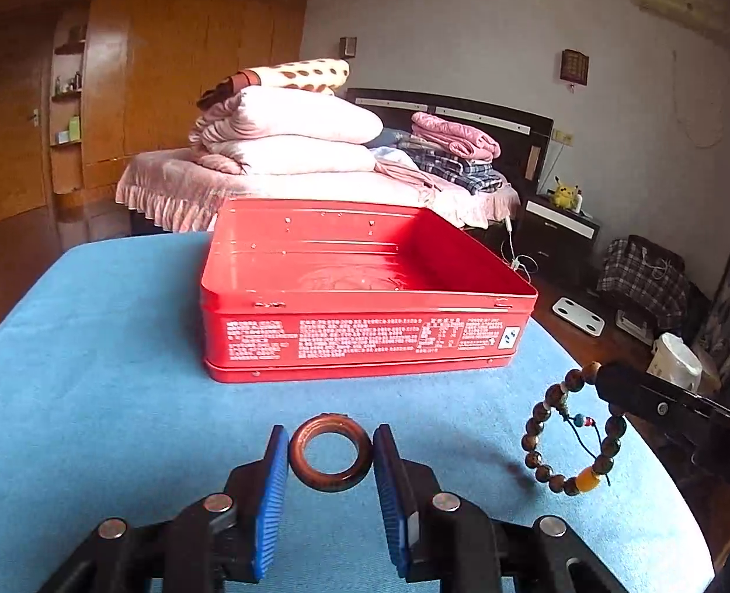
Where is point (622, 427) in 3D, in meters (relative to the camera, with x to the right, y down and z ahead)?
(0.124, 0.056, 0.129)

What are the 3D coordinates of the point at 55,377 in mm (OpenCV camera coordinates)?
(-223, 51, 184)

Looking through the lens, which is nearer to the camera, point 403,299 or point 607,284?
point 403,299

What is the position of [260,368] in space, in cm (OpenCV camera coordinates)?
(-6.6, 4.5, 21.9)

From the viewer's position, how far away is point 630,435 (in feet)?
0.751

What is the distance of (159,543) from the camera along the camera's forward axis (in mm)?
57

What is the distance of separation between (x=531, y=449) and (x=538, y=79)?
2734mm

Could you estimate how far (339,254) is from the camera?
436 millimetres

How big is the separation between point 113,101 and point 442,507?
11.662 feet

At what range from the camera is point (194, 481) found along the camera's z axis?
15.0 cm

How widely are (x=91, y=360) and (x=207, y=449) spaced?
13.0 cm

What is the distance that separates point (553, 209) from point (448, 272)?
1.921 meters

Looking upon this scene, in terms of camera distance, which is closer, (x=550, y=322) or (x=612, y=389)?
(x=612, y=389)

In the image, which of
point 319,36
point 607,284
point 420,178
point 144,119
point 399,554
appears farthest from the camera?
point 319,36

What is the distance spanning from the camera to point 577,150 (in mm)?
2009

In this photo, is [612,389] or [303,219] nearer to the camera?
[612,389]

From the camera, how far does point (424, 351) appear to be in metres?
0.251

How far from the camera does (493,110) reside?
2.291 meters

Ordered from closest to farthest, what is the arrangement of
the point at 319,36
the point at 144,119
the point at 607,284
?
the point at 607,284 → the point at 144,119 → the point at 319,36

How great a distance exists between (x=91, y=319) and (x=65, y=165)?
341.8cm

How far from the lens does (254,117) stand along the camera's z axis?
1.011 meters

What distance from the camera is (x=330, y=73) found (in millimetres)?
1196

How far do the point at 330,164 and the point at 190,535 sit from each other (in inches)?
53.85
